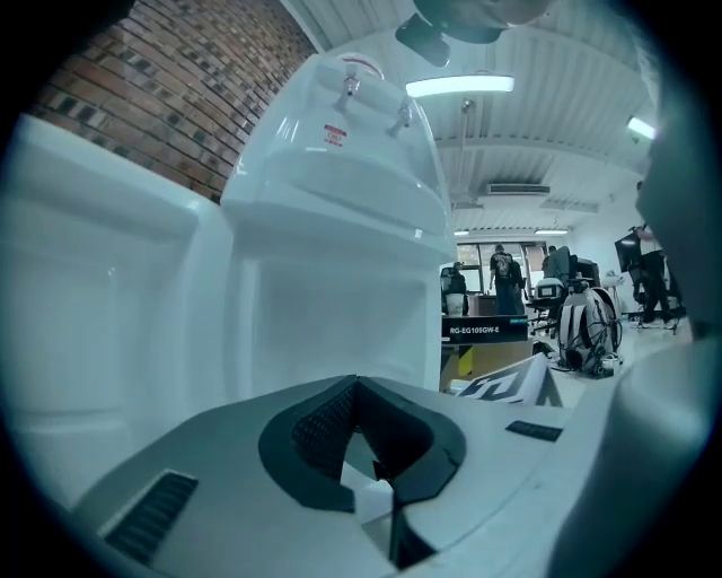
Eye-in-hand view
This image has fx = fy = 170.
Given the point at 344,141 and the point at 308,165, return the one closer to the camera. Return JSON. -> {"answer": "point at 308,165"}
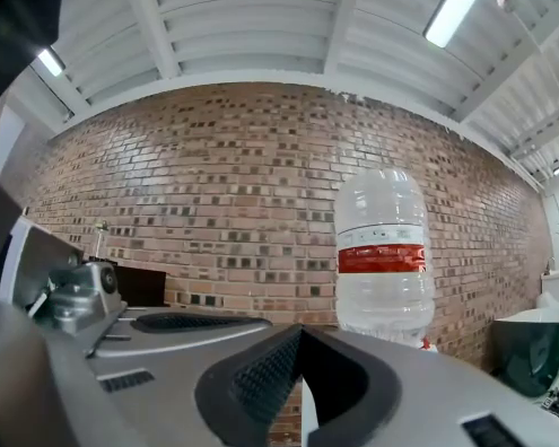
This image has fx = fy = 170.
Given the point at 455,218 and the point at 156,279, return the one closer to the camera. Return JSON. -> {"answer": "point at 156,279"}
